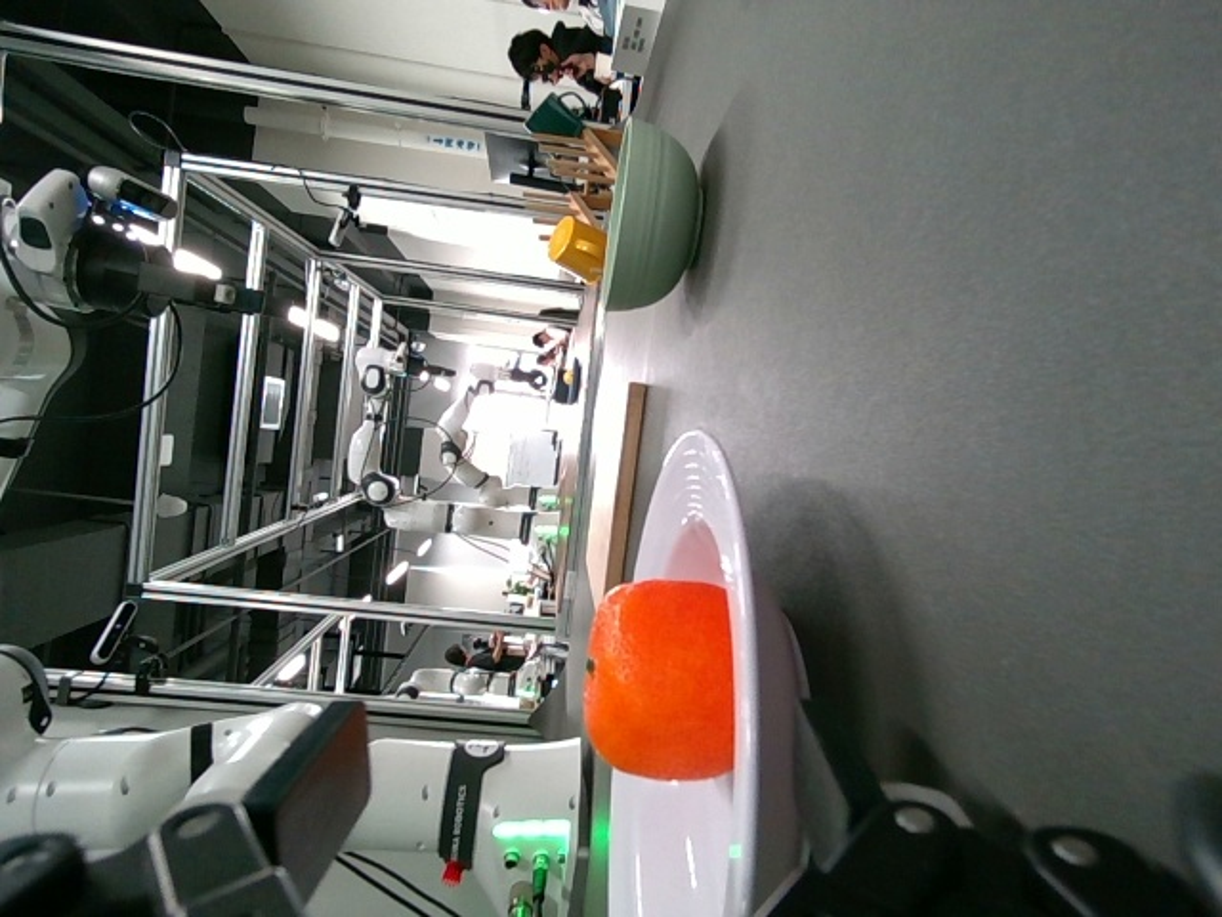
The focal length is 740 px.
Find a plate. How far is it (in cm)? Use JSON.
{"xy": [701, 849], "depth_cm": 27.1}
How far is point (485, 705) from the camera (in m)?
1.44
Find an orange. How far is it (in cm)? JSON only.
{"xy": [659, 669], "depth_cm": 22.2}
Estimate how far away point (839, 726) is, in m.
0.13
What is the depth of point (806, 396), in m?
0.25
